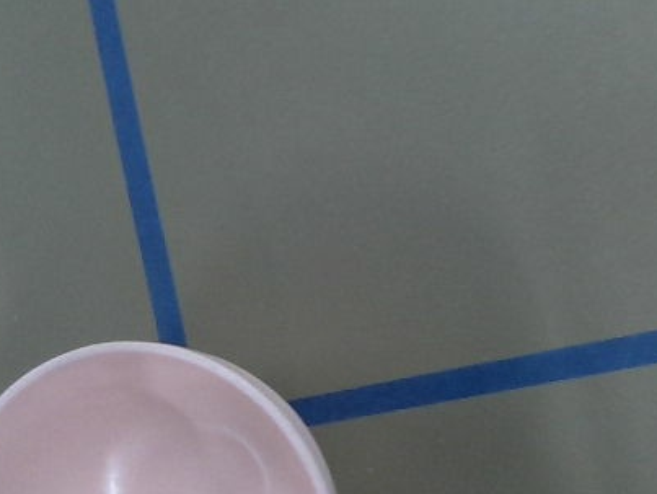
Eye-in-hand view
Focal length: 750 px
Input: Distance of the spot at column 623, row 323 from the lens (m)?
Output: 0.238 meters.
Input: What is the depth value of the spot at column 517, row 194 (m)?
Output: 0.244 meters.
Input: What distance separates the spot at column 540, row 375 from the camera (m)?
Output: 0.242 meters.
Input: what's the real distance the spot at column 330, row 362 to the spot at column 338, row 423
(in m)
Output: 0.020 meters.
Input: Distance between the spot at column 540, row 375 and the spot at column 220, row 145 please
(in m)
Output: 0.132 meters.
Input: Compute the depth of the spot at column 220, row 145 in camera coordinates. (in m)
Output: 0.264 meters.
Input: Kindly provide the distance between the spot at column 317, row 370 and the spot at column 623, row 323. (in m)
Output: 0.100 meters.
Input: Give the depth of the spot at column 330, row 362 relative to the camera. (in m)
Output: 0.256 meters.
